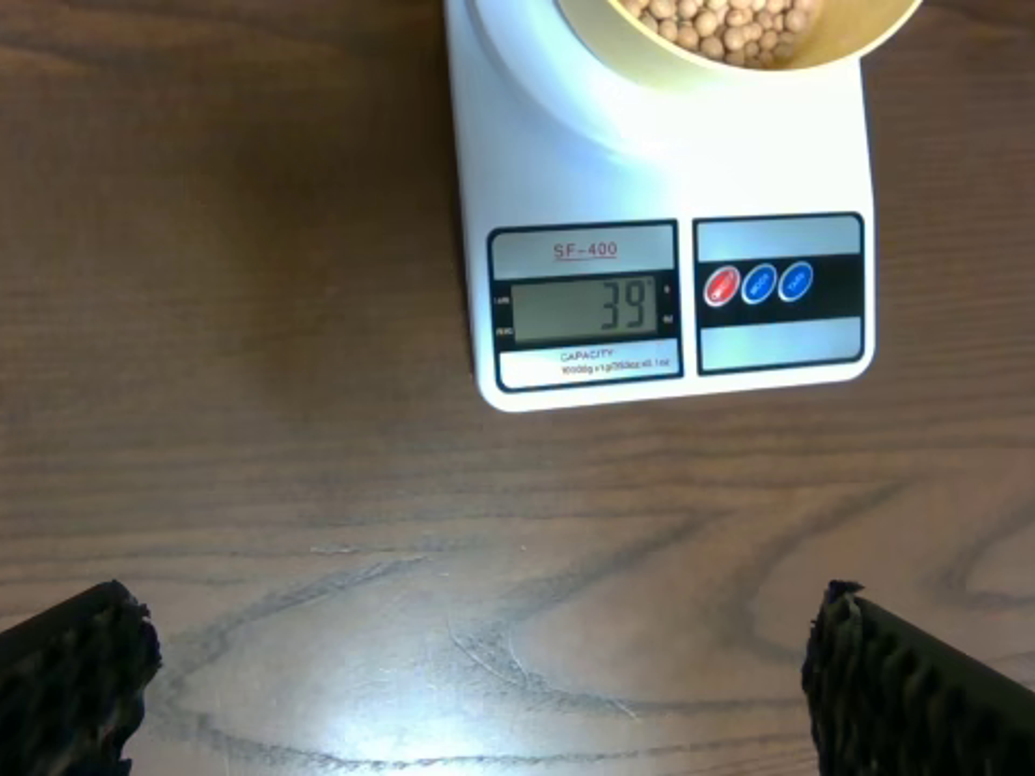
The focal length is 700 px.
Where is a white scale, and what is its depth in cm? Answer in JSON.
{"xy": [671, 212], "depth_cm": 24.3}
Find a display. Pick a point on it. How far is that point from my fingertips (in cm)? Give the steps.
Where the fingertips would meet: at (480, 636), depth ≈ 9.5 cm
Display: at (600, 309), depth ≈ 24.2 cm
Ahead = object depth - fingertip depth = 24.2 - 9.5 = 14.7 cm
Right of the fingertips ≈ 4.0 cm
Down from the fingertips ≈ -6.1 cm
Straight-line distance = √(ahead² + right² + down²) = √(14.7² + 4.0² + (-6.1)²) = 16.4 cm
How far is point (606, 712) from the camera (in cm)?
25.9
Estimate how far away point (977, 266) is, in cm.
28.8
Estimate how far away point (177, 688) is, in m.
0.235
